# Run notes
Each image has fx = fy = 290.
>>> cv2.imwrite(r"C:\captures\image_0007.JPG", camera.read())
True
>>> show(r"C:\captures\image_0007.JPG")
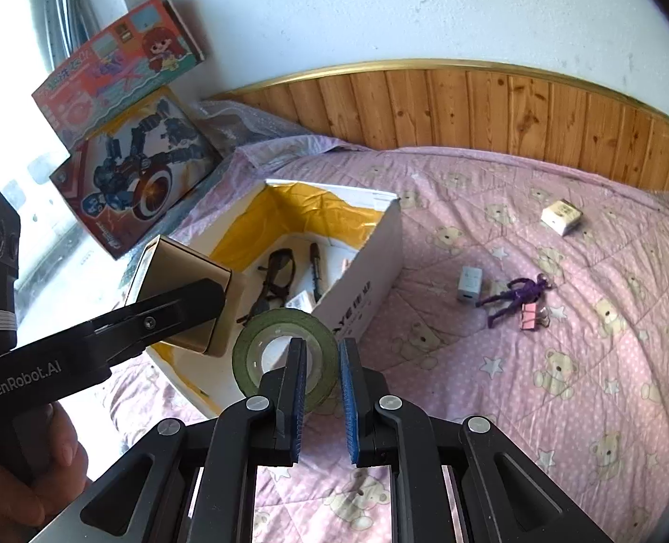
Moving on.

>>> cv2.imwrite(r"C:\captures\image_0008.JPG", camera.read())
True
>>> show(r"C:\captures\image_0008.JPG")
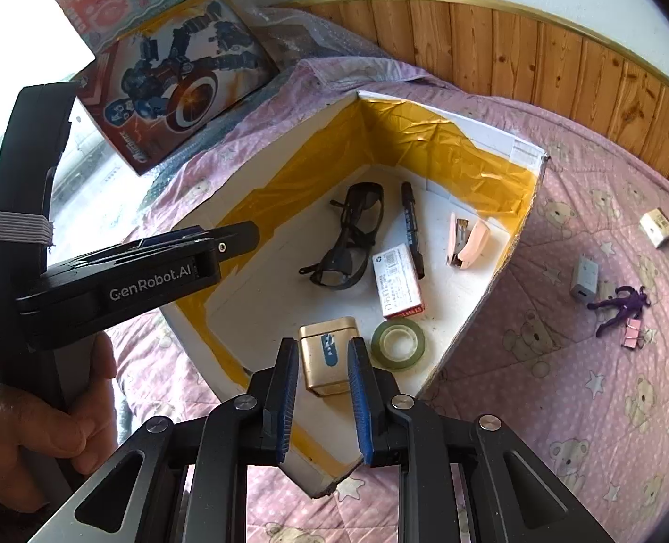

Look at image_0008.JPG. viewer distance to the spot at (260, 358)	0.269 m
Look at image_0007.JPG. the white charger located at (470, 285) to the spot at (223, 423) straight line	0.344 m
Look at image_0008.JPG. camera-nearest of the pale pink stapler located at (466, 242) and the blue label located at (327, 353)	the blue label
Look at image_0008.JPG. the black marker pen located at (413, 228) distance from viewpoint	0.306 m
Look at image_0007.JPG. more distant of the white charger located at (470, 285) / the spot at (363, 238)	the spot at (363, 238)
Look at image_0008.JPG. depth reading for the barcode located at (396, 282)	0.266 m
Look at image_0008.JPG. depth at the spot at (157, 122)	0.502 m
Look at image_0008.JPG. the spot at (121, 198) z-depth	0.485 m
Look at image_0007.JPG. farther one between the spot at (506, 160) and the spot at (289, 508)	the spot at (506, 160)
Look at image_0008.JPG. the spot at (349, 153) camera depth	0.349 m
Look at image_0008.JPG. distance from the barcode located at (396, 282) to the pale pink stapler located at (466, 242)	0.088 m
